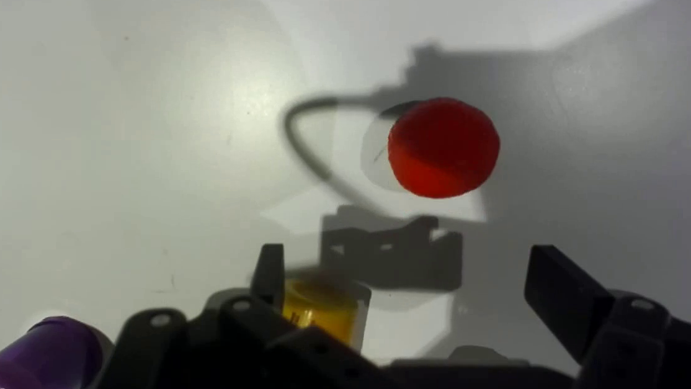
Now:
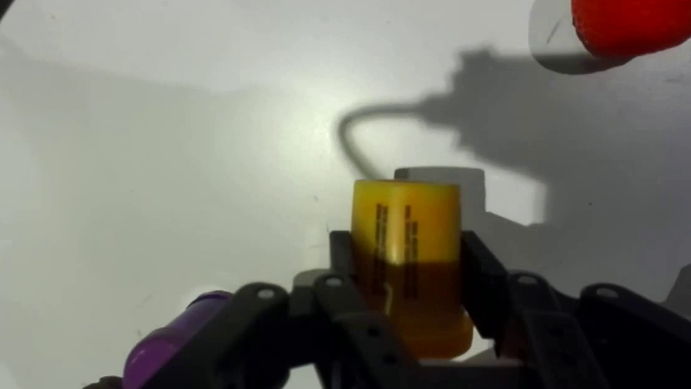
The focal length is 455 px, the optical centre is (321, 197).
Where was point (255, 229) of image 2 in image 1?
[104, 268]
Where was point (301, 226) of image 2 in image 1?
[147, 273]
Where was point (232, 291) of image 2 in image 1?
[76, 320]
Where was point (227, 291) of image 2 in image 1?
[71, 320]
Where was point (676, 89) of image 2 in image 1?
[462, 220]
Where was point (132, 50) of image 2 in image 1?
out of view
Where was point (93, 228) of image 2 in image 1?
out of view
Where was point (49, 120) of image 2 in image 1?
out of view
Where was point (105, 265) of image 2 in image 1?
out of view
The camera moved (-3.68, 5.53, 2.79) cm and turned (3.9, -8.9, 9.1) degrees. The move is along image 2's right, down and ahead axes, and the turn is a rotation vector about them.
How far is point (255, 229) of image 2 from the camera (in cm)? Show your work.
In image 1: (104, 268)
Lens distortion: small
Without the rotation = (104, 268) rotated by (-3.9, 8.9, -9.1) degrees = (198, 322)
Parallax in y = 322 - 229 = 93 px
Pixels from centre = 322 - 197 = 125 px
Depth = (focal length × move down - pixels from centre × move ahead) / parallax = (455 × 5.53 - 125 × 2.79) / 93 = (2516.15 - 348.75) / 93 = 2167.4 / 93 = 23.3 cm
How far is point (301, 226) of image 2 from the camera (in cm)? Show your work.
In image 1: (147, 273)
Lens distortion: small
Without the rotation = (147, 273) rotated by (-3.9, 8.9, -9.1) degrees = (238, 322)
Parallax in y = 322 - 226 = 96 px
Pixels from centre = 322 - 197 = 125 px
Depth = (focal length × move down - pixels from centre × move ahead) / parallax = (455 × 5.53 - 125 × 2.79) / 96 = (2516.15 - 348.75) / 96 = 2167.4 / 96 = 22.6 cm
